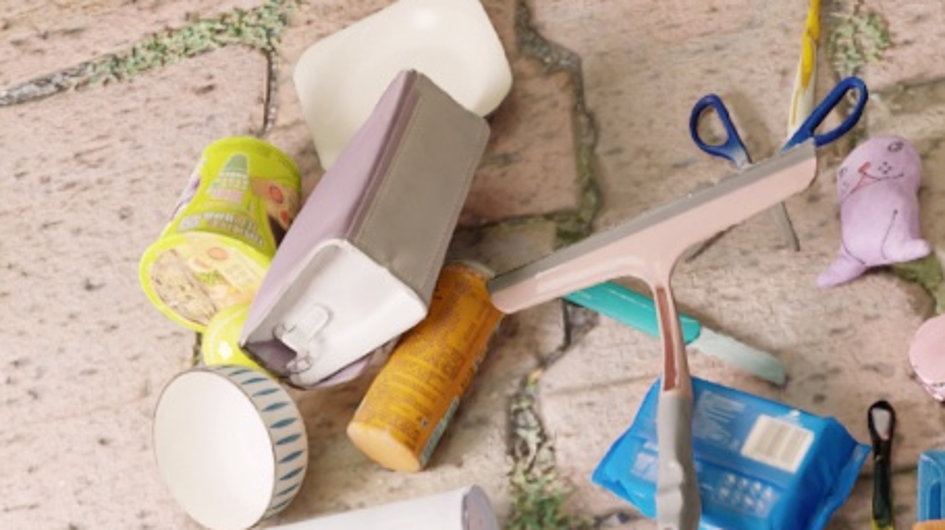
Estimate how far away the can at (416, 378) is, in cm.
130.0
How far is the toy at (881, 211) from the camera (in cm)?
124.7
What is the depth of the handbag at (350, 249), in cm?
132.0
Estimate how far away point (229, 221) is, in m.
1.36
